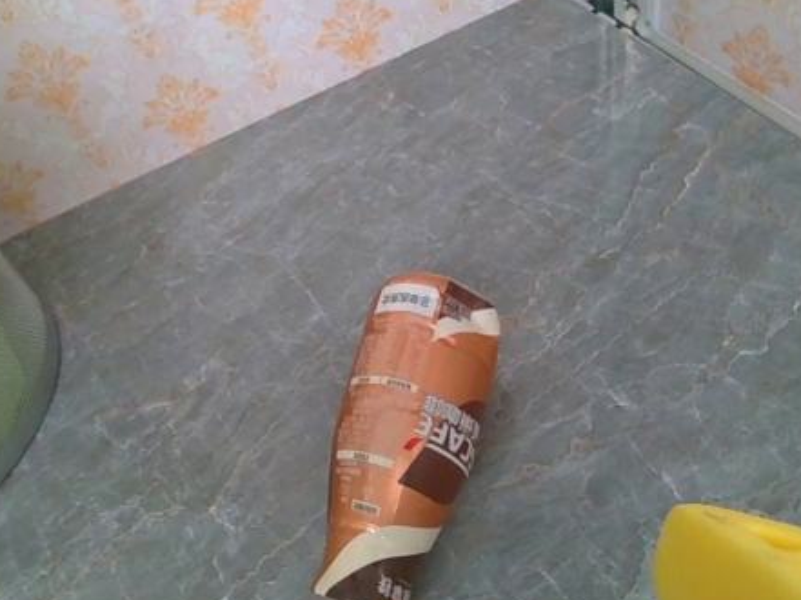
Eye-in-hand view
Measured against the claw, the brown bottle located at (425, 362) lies right.
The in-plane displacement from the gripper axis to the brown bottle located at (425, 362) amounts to 0.049 m to the right and 0.085 m down.
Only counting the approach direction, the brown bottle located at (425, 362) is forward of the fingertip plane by 0.170 m.
